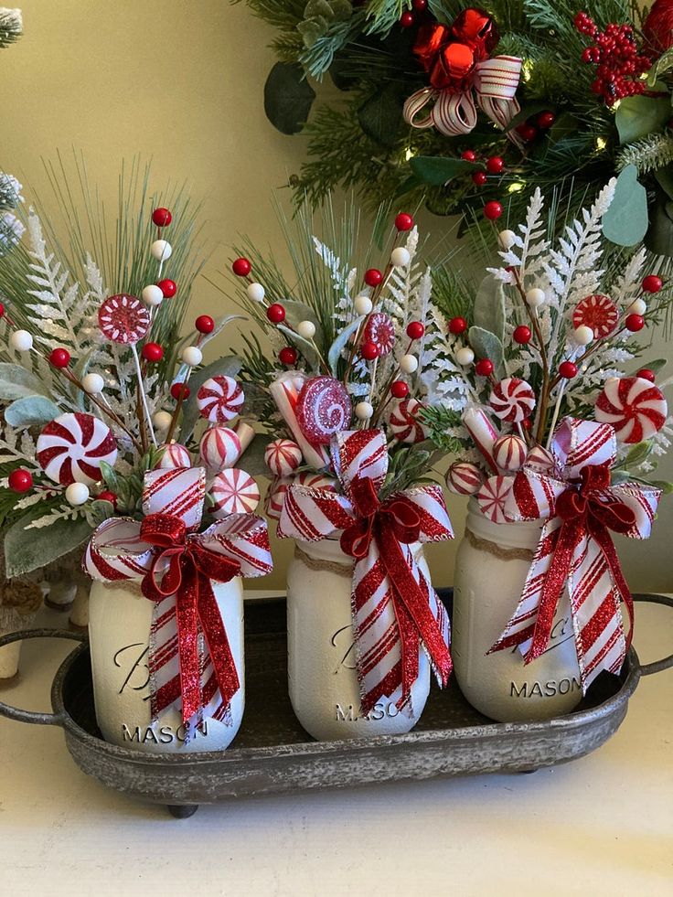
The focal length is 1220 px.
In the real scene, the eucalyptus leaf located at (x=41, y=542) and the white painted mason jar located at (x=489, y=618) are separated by 264 millimetres, point to point.
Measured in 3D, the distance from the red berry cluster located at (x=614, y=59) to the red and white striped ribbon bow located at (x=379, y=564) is 338 millimetres.
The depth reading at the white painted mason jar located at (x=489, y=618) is 724 millimetres.
